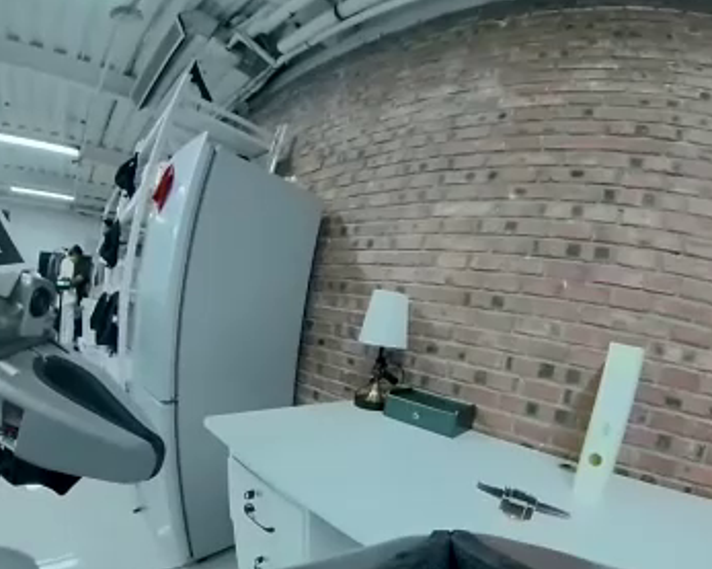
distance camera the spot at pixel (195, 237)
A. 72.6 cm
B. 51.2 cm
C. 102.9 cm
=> C
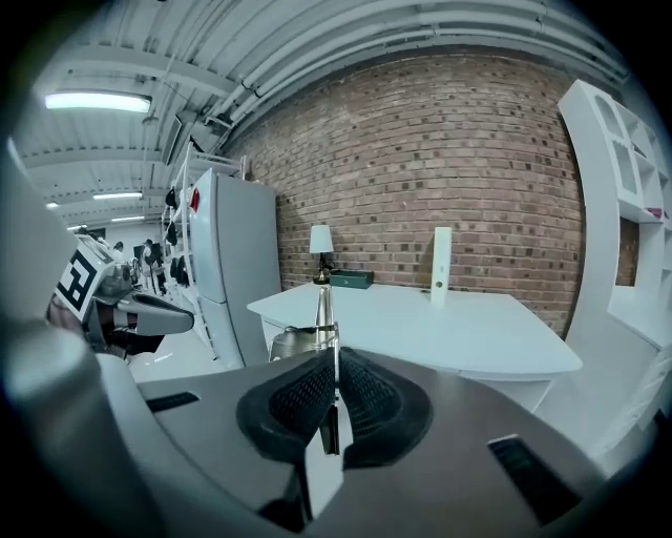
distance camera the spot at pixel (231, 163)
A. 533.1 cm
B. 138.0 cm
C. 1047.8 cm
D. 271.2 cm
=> B
